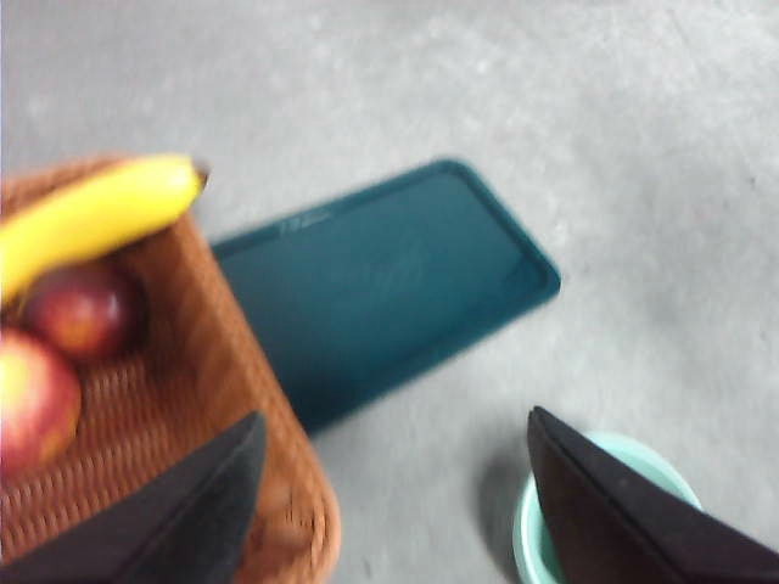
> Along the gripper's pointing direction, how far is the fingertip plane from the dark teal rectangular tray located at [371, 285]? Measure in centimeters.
29.7
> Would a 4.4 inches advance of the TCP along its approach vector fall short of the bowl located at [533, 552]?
Yes.
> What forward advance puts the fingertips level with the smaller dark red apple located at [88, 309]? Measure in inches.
6.9
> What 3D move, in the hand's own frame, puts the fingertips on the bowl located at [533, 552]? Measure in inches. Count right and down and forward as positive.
[3.3, 8.1, 6.6]
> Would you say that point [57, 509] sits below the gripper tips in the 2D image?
Yes.
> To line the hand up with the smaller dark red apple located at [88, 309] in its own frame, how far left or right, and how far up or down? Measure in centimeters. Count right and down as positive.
[-17.0, 4.4]
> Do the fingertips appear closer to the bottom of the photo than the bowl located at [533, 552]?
No.
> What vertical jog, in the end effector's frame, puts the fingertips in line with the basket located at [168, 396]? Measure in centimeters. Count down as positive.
11.1
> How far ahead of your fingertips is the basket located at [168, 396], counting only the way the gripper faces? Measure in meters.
0.198
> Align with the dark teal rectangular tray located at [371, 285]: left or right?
left
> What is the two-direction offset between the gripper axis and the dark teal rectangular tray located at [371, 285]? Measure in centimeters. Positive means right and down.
[-2.2, 7.3]
